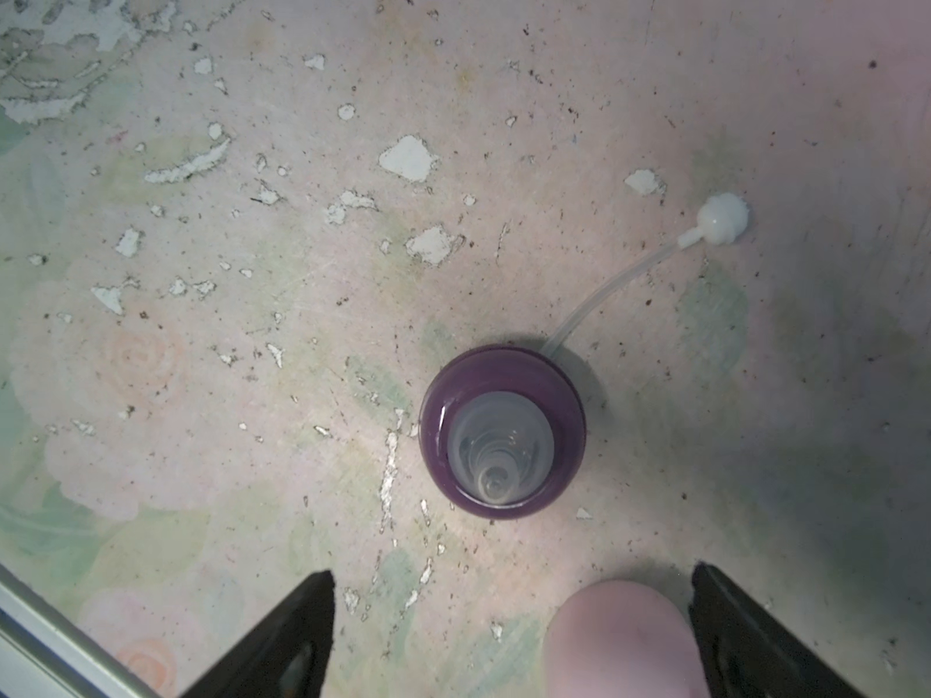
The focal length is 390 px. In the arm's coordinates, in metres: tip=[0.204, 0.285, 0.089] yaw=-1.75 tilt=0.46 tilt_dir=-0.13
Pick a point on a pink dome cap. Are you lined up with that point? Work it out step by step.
Pink dome cap: pixel (622, 641)
Spot straight below the gripper: (509, 502)
Offset right in the picture: about 0.041 m
Offset up in the picture: about -0.043 m
Picture right, in the arm's axes = (cos(yaw), sin(yaw)) = (cos(-1.75), sin(-1.75)) = (-0.178, -0.984)
Picture up, in the arm's axes = (-sin(yaw), cos(yaw)) = (0.984, -0.178)
Move = offset right * picture right + offset up * picture up = 0.041 * (-0.178, -0.984) + (-0.043) * (0.984, -0.178) = (-0.050, -0.033) m
Target = tip + move = (0.204, 0.285) + (-0.050, -0.033) = (0.154, 0.252) m
Distance to move = sqrt((-0.050)^2 + (-0.033)^2) = 0.060 m
Lined up (within 0.02 m)? 0.060 >= 0.02, so no
